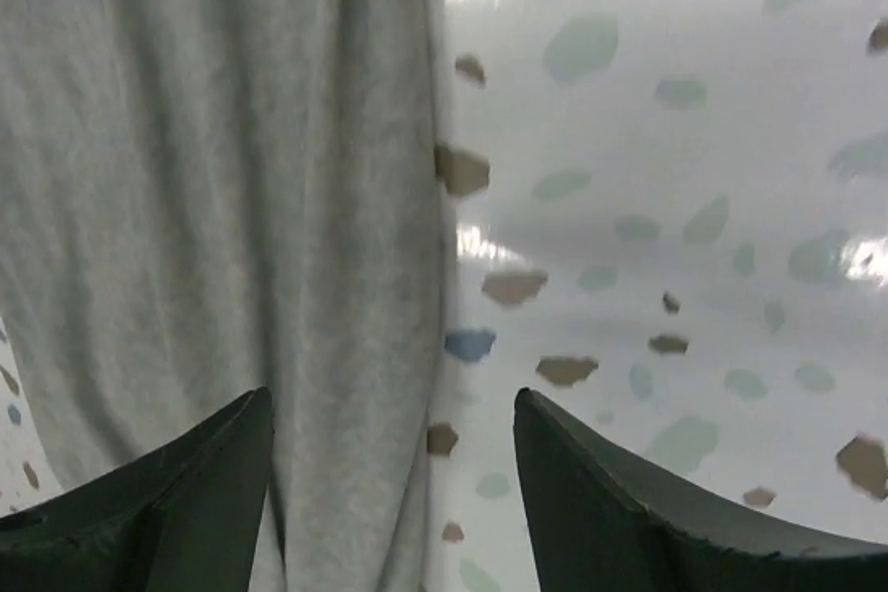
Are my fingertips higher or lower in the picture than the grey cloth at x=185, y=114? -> Lower
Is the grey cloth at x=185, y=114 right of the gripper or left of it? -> Left
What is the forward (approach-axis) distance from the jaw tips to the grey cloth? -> 101 mm
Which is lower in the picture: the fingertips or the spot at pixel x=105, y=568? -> The spot at pixel x=105, y=568
